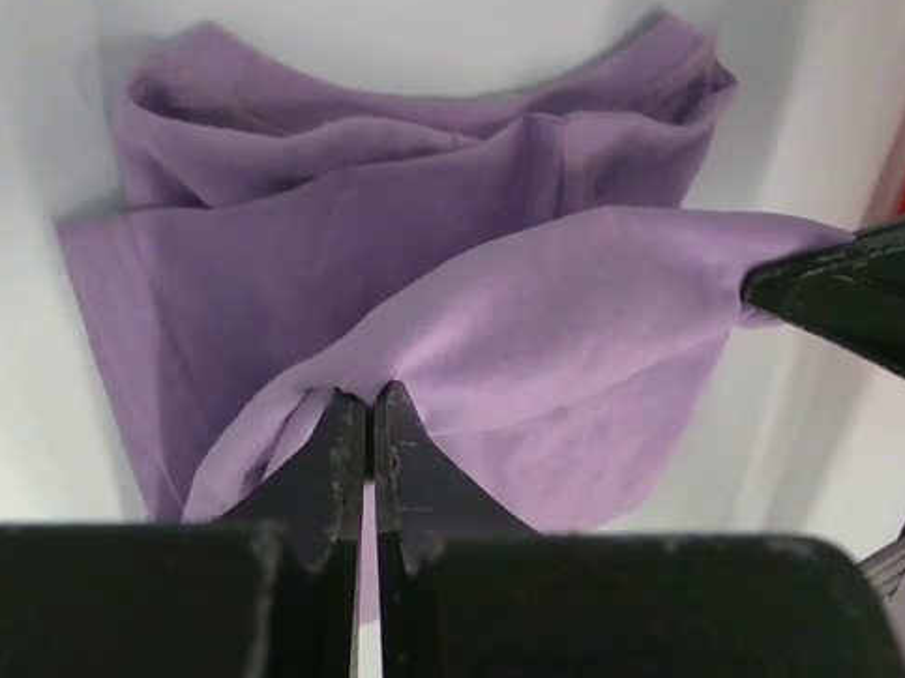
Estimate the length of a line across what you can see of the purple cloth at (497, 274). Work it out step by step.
Actual span ≈ 21.3 cm
Edges: (75, 285), (749, 269)
Span in the image = sqrt((749 - 75)^2 + (285 - 269)^2) = 674 px
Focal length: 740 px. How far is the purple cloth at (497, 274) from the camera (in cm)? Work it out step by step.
Depth = focal length * actual span / span in the image = 740 * 21.3 / 674 = 23.4 cm
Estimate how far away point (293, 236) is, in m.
0.23
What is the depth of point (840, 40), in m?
0.35
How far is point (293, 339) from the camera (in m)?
0.25
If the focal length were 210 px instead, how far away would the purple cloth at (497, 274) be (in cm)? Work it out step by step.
Depth = focal length * actual span / span in the image = 210 * 21.3 / 674 = 6.6 cm
